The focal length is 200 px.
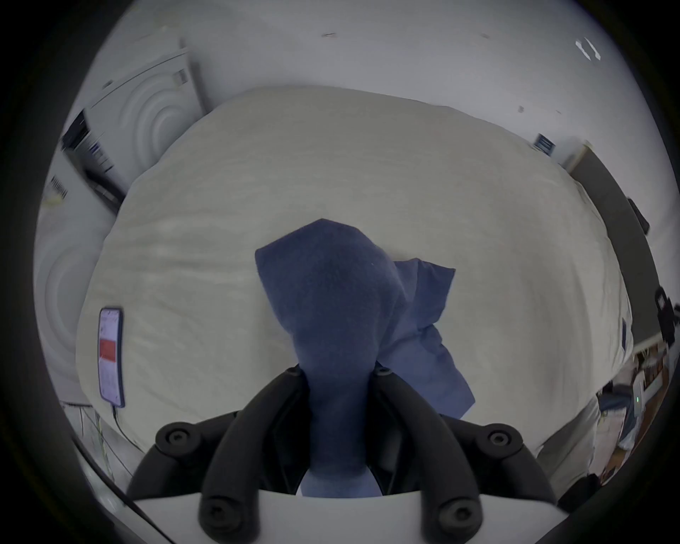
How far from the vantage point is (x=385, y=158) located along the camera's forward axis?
0.360m

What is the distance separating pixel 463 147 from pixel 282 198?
527mm

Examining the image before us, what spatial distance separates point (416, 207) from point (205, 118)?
2.513 feet

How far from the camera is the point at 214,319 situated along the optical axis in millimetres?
216

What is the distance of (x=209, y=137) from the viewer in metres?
0.390

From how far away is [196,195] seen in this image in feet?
0.969

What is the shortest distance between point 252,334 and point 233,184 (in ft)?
0.868

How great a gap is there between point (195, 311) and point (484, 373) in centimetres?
39.8

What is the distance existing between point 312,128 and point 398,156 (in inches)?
8.62

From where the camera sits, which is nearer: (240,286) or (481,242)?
(240,286)

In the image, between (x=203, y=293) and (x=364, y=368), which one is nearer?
(x=364, y=368)

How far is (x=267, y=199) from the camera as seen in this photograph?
0.965 feet

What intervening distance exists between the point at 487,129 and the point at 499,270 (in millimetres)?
780

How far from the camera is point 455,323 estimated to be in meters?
0.234

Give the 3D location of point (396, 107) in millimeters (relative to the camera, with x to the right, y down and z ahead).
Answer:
(199, -589, 537)

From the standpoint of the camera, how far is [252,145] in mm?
361

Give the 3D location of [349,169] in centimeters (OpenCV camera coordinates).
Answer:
(1.6, -18.6, 33.3)

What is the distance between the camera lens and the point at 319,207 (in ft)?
0.960

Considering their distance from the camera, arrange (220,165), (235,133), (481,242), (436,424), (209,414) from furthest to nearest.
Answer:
1. (235,133)
2. (220,165)
3. (481,242)
4. (209,414)
5. (436,424)

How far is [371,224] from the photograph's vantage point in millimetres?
285

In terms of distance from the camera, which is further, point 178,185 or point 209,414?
point 178,185

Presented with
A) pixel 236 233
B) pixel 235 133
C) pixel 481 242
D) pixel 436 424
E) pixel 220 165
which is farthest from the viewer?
pixel 235 133

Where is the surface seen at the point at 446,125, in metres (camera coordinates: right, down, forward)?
(0.364, -0.506, 0.505)
